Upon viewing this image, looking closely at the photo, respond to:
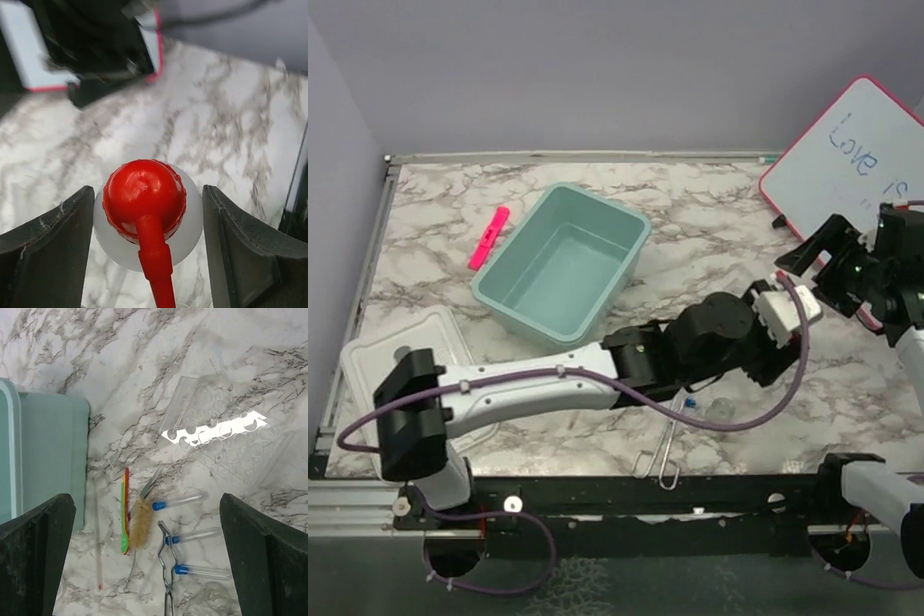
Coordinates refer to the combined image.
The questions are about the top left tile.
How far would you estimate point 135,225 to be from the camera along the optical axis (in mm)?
101

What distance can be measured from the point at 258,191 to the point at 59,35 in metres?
0.345

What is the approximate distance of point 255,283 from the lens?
66 millimetres

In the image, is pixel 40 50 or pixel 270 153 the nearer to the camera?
pixel 270 153

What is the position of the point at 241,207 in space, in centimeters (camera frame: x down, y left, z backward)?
(7.7, -12.7, -39.5)

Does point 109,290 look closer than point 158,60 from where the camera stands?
Yes

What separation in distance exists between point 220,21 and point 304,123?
0.796ft

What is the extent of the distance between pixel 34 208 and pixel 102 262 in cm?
13.4

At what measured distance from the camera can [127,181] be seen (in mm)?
102

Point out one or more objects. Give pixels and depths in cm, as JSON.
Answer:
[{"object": "red-bulbed dropper", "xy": [144, 187], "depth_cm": 9.9}]

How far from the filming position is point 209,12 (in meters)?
0.506

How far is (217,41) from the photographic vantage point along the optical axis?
1.793 feet

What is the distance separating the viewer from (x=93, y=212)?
0.440 feet

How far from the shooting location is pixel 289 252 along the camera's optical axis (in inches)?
2.44

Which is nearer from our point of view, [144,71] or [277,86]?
[144,71]

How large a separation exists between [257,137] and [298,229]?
0.496 ft

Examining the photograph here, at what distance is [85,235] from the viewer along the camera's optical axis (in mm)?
119

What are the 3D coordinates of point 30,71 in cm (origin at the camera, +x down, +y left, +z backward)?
(-13.9, 21.0, -47.7)
